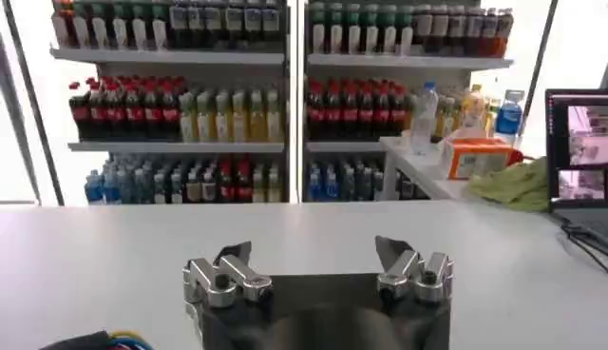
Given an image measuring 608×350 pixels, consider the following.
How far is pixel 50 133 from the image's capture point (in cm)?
190.0

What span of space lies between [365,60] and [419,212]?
853 mm

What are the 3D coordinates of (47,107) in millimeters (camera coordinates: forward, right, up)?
(1847, -1544, 432)

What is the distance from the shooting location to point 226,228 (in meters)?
0.54

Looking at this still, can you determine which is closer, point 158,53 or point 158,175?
point 158,53

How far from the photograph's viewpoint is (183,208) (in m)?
0.60

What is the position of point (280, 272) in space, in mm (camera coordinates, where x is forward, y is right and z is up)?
(432, -37, -126)

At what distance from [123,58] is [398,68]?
1.25m

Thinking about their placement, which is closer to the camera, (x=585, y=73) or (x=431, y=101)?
(x=431, y=101)

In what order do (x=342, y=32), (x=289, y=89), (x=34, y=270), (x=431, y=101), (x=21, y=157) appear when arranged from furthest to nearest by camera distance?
(x=21, y=157) > (x=342, y=32) > (x=289, y=89) > (x=431, y=101) > (x=34, y=270)

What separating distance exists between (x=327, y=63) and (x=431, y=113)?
1.645 ft

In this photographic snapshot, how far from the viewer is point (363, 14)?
125.3cm

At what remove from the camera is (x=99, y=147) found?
4.218 ft

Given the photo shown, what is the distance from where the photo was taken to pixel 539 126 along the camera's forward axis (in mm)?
1773

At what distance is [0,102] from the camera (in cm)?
182.6

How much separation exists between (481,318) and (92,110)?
1.46m

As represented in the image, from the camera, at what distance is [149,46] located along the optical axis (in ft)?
4.04

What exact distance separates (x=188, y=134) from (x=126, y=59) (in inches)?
14.18

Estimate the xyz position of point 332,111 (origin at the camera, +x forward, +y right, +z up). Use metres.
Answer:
(1.337, 0.103, 0.292)

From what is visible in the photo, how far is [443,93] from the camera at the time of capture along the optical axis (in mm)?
1526

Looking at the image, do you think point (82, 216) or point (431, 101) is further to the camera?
point (431, 101)

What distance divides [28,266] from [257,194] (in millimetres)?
996

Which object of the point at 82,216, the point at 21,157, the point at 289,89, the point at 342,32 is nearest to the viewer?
the point at 82,216
